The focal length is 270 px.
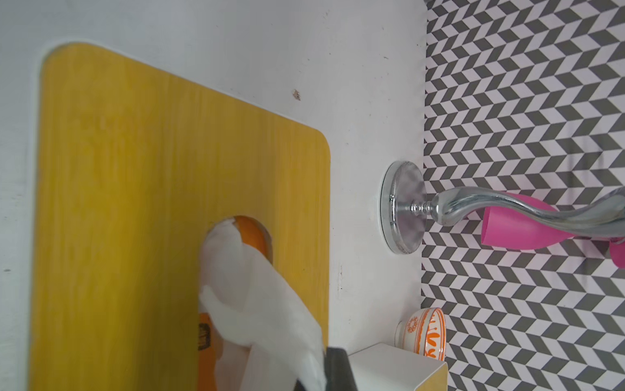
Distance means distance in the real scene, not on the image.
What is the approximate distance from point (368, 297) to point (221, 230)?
35.0cm

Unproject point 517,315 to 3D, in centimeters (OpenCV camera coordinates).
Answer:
(33.2, 18.2, 44.8)

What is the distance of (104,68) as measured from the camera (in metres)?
0.081

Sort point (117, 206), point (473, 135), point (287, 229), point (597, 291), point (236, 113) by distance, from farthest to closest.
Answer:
point (473, 135)
point (597, 291)
point (287, 229)
point (236, 113)
point (117, 206)

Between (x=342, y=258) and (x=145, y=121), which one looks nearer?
(x=145, y=121)

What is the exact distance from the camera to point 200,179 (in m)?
0.101

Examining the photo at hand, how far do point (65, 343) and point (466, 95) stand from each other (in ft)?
1.991

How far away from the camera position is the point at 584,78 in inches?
16.64

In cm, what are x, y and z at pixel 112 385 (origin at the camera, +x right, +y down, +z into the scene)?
(-5.9, 5.3, 7.8)

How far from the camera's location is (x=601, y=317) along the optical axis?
392mm

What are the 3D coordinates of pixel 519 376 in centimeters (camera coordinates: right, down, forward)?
(33.2, 27.2, 44.1)

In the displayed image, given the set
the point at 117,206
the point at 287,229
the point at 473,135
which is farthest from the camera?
the point at 473,135

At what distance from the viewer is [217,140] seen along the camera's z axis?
0.107 m

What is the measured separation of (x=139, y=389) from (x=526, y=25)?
65.1 centimetres

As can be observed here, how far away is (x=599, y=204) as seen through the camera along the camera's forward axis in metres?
0.304

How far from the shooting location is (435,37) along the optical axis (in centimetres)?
56.2

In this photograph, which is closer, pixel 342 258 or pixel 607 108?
pixel 342 258

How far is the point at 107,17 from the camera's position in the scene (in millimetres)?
167

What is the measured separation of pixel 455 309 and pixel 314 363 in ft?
1.700

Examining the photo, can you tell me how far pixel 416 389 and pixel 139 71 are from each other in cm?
31.7

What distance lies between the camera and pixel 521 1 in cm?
47.7

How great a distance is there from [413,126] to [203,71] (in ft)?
1.391

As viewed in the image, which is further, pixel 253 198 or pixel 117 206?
pixel 253 198
